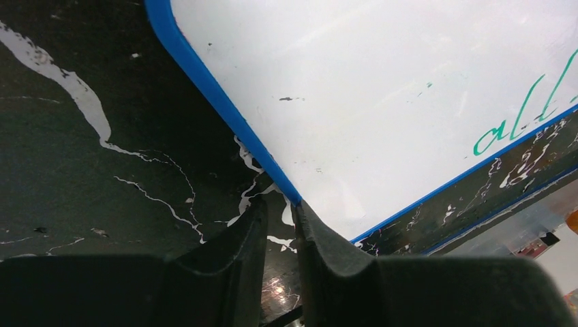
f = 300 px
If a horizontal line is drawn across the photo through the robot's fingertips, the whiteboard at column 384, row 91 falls above it.
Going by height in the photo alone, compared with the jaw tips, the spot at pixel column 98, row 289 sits lower.
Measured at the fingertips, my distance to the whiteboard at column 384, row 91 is 7.1 cm.
